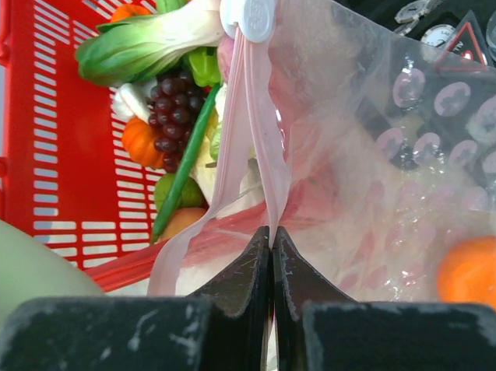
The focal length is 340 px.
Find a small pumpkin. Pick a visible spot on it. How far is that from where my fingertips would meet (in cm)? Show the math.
Where the fingertips would meet: pixel (272, 233), depth ≈ 14.9 cm
Small pumpkin: pixel (139, 134), depth ≈ 44.9 cm
Forward = object depth - fingertip depth = 44.9 - 14.9 = 30.0 cm
Right of the fingertips ≈ -18.5 cm
Down from the fingertips ≈ -9.1 cm
Straight-line distance = √(forward² + right² + down²) = √(30.0² + (-18.5)² + (-9.1)²) = 36.4 cm
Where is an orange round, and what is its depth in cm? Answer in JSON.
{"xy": [486, 270], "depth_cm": 30.9}
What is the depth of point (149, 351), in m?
0.030
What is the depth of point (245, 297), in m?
0.075
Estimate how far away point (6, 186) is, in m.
0.338
